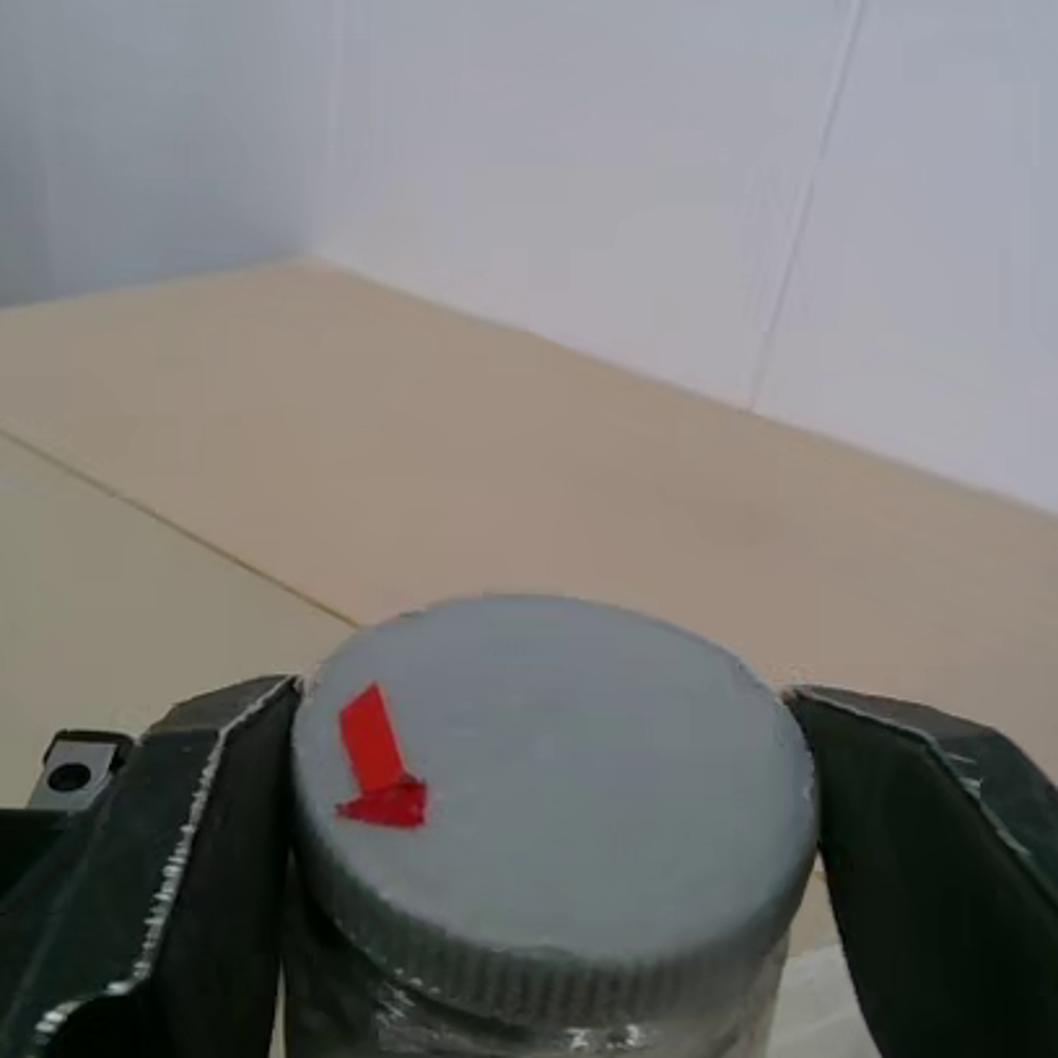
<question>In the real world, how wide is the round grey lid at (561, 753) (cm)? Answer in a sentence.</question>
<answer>A grasp on the round grey lid at (561, 753) requires a jaw opening of about 4.1 centimetres.</answer>
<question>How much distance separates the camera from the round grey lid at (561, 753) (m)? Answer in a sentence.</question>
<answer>The distance between the lens and the round grey lid at (561, 753) is 0.087 metres.</answer>
